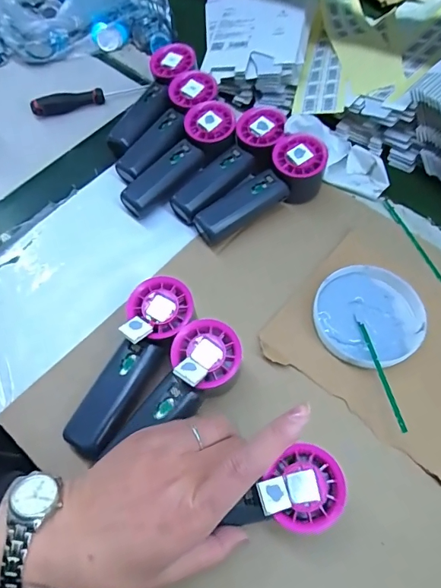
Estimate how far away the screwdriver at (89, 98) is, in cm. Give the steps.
Opposite edges: (30, 107), (148, 86)
Physical size across the line of sight: about 15.6 cm
Apparent size = sqrt((148 - 30)^2 + (107 - 86)^2) = 120 px
Focal length: about 430 px
Depth = focal length * physical size / apparent size = 430 * 15.6 / 120 = 55.9 cm
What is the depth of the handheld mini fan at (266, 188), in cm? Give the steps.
Opposite edges: (208, 244), (321, 141)
Physical size across the line of sight: about 16.2 cm
Apparent size = sqrt((321 - 208)^2 + (244 - 141)^2) = 153 px
Depth = focal length * physical size / apparent size = 430 * 16.2 / 153 = 45.5 cm
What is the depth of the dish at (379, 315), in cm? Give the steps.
Opposite edges: (312, 318), (427, 318)
Physical size across the line of sight: about 10.9 cm
Apparent size = 427 - 312 = 115 px
Depth = focal length * physical size / apparent size = 430 * 10.9 / 115 = 40.8 cm
